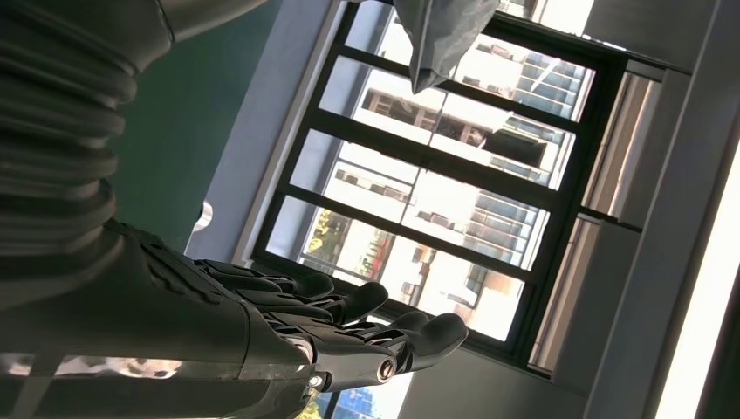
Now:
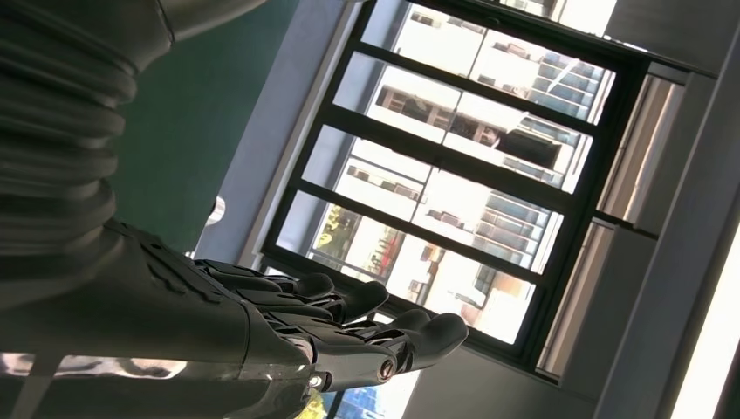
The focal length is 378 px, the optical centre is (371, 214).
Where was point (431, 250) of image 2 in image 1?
[422, 252]
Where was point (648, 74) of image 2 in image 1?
[627, 72]
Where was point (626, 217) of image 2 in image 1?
[610, 212]
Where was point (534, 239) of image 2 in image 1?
[523, 237]
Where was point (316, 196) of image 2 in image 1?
[305, 201]
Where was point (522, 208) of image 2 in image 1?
[510, 206]
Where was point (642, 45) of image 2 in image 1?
[620, 44]
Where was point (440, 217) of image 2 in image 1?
[430, 219]
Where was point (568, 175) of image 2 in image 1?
[554, 173]
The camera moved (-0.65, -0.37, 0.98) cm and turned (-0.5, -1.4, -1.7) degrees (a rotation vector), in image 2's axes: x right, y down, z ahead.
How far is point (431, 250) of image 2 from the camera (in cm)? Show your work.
In image 1: (422, 252)
Lens distortion: small
With the camera's turn undone = (422, 252) rotated by (0.5, 1.4, 1.7) degrees = (430, 250)
Disparity in x = 430 - 431 = -1 px, too small to triangulate
Depth by eye ~ 253.5 cm
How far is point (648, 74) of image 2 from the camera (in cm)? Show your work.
In image 1: (627, 72)
Lens distortion: small
With the camera's turn undone = (627, 72) rotated by (0.5, 1.4, 1.7) degrees = (646, 74)
Disparity in x = 646 - 648 = -2 px, too small to triangulate
Depth by eye ~ 253.8 cm
